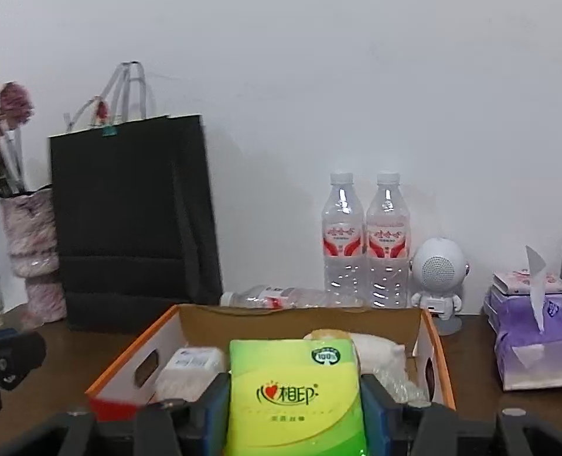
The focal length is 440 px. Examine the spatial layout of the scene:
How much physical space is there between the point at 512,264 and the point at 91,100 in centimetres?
72.8

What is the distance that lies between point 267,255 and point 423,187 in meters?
0.268

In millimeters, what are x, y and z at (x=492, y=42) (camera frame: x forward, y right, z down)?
(549, 306, -284)

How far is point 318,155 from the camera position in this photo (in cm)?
64.9

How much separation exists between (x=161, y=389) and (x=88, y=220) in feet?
1.064

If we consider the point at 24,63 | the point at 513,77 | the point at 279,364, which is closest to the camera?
the point at 279,364

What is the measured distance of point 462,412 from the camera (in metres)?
0.400

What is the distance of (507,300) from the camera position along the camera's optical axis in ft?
1.656

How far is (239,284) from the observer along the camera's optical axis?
725 mm

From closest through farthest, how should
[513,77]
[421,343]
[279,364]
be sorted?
[279,364]
[421,343]
[513,77]

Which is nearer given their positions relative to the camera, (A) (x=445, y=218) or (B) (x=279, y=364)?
(B) (x=279, y=364)

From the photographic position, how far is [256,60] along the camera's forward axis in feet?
2.090

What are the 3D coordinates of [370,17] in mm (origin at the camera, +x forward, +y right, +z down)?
(584, 128, -315)

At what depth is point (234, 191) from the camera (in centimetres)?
69.2

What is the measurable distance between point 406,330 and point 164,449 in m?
0.483

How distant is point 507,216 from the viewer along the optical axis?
1.965 feet

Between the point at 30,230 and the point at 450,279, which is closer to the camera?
the point at 450,279

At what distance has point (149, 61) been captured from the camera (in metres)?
0.676

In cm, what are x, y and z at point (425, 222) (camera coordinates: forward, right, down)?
(63.3, 21.6, -1.1)

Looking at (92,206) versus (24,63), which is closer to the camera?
(92,206)

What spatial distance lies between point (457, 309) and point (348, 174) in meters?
0.256

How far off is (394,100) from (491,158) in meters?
0.166

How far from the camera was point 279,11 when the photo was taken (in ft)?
2.008
